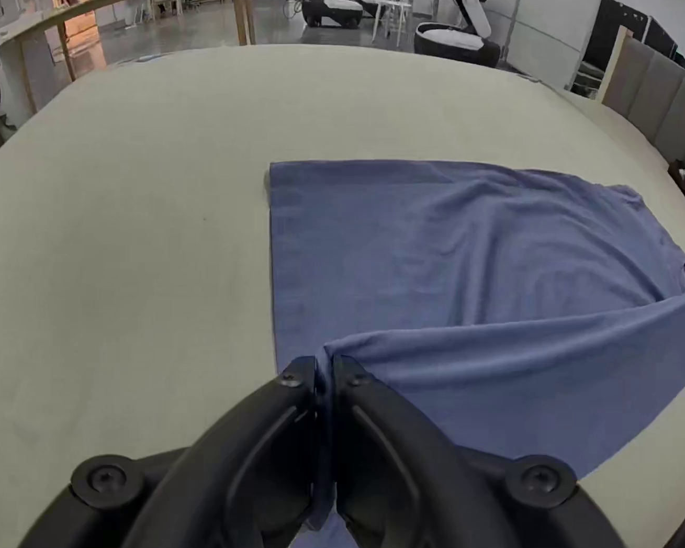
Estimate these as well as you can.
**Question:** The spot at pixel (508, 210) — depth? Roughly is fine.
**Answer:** 12 in

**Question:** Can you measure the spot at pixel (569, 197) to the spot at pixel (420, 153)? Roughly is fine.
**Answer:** 9 in

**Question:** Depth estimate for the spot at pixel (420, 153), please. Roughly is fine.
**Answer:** 14 in

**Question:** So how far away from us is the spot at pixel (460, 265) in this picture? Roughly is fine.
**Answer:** 10 in

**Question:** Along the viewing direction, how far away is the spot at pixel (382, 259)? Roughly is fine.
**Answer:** 10 in

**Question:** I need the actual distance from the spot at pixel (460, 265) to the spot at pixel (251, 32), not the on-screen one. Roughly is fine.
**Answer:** 87 in

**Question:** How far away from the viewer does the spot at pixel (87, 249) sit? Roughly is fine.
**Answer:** 9 in

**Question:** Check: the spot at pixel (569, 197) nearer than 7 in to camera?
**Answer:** no

